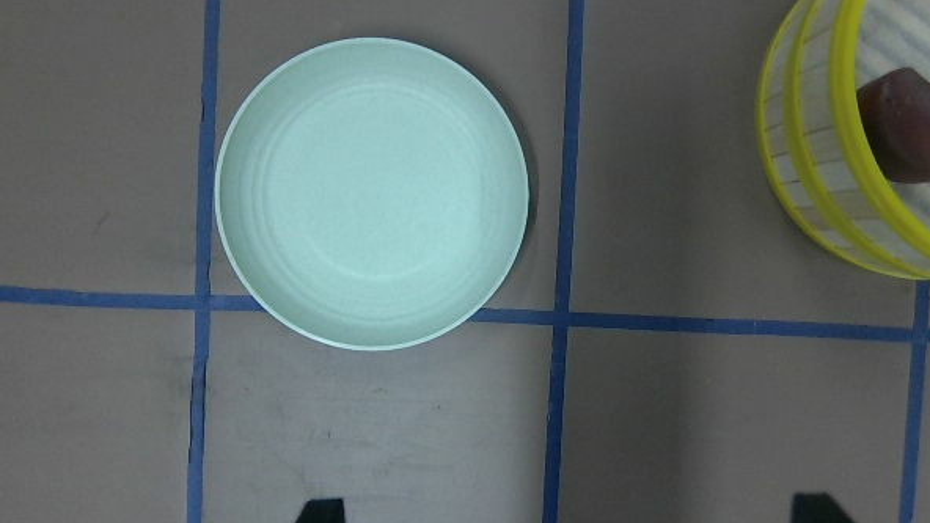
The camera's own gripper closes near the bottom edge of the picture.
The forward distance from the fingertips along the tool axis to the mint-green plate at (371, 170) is 33.4 centimeters.
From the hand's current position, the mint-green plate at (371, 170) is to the left.
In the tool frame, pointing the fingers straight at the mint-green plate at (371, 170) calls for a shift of 10.3 centimeters left and 7.7 centimeters up.
